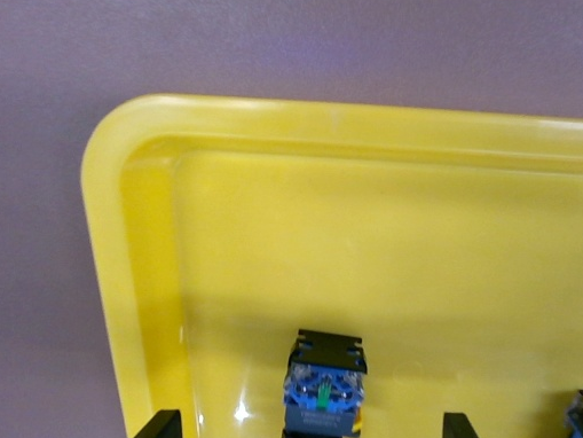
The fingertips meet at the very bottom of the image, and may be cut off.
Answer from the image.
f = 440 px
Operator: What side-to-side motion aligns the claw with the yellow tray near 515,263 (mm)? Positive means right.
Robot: 90
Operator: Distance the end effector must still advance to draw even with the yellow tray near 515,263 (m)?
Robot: 0.047
